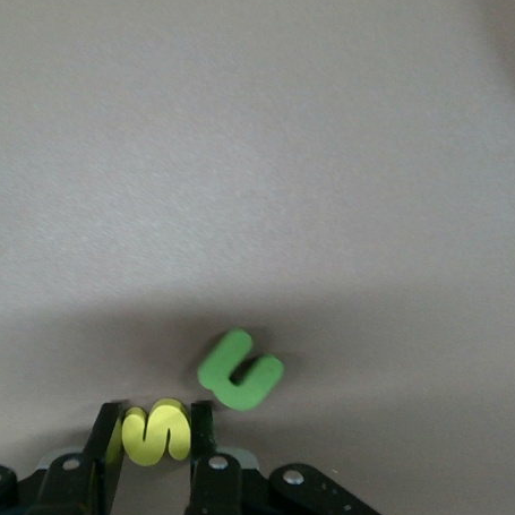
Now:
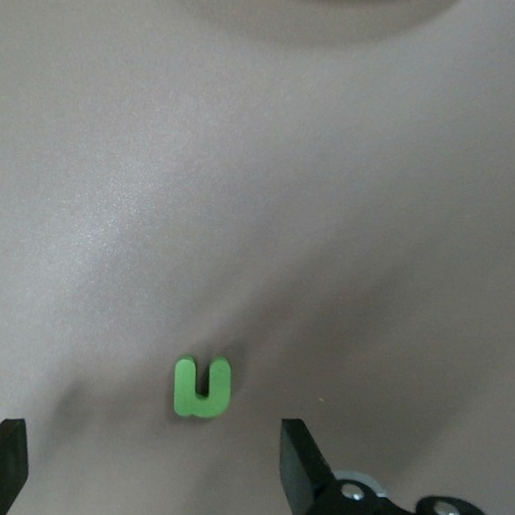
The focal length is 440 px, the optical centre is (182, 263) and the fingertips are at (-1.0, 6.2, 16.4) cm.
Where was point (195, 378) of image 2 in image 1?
[241, 358]
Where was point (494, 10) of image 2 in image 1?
out of view
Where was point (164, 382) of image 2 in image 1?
[206, 340]
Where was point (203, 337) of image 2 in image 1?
[271, 326]
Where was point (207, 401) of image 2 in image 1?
[236, 389]
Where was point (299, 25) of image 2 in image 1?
out of view
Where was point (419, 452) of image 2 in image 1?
out of view
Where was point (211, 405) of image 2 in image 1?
[237, 396]
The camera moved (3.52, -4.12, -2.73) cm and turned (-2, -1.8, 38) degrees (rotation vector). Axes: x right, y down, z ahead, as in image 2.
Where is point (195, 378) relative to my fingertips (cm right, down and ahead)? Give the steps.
Match in image 1: (241, 358)
Lens distortion: small
Without the rotation = (241, 358) rotated by (2, 1.8, -38) degrees = (295, 283)
Disparity in x = 295 - 195 = 100 px
Pixels from centre = 295 - 182 = 113 px
Depth = (focal length * move right - pixels from centre * move ahead) / disparity = (440 * 3.52 - 113 * (-2.73)) / 100 = (1548.8 - (-308.49)) / 100 = 1857.29 / 100 = 18.6 cm
Right of the camera = (x - centre x) * depth / focal length = (195 - 182) * 18.6 / 440 = 0.5 cm
Down from the camera = (y - centre y) * depth / focal length = (378 - 263) * 18.6 / 440 = 4.9 cm
From the fingertips = (right, down, depth) - fingertips = (0.5, 4.9, 18.6) - (-1.0, 6.2, 16.4) = (1.5, -1.3, 2.2) cm
If I closed now, would that point be between the fingertips? no
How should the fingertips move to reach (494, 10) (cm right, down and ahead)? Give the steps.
Match in image 1: out of view, so can't triangulate
Estimated depth ~ 18.7 cm
Right of the camera = (x - centre x) * depth / focal length = (494 - 182) * 18.7 / 440 = 13.3 cm
Down from the camera = (y - centre y) * depth / focal length = (10 - 263) * 18.7 / 440 = -10.8 cm
From the fingertips = (right, down, depth) - fingertips = (13.3, -10.8, 18.7) - (-1.0, 6.2, 16.4) = (14.3, -17.0, 2.3) cm
If I closed now, would that point be between the fingertips? no
